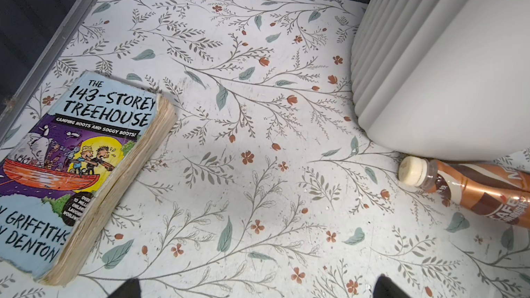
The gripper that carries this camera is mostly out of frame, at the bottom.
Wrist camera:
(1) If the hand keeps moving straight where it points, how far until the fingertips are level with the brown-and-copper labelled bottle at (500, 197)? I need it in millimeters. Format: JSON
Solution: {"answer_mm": 137}
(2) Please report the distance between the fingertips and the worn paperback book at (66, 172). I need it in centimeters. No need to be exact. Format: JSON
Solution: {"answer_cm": 24}
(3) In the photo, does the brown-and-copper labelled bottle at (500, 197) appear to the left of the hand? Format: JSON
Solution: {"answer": false}
